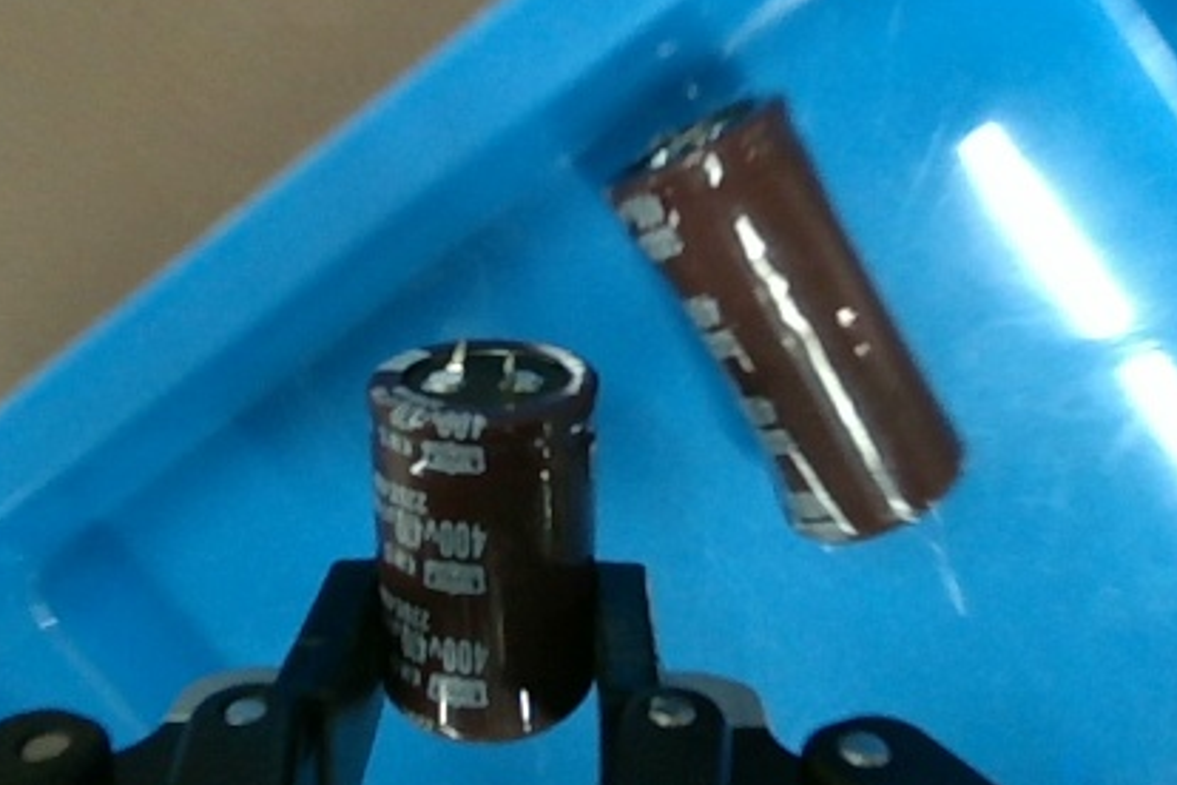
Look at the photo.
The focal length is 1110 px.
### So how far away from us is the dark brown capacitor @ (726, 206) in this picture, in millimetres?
149mm.

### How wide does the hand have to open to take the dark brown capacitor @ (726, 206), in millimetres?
23mm.

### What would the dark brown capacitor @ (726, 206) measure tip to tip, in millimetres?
64mm.

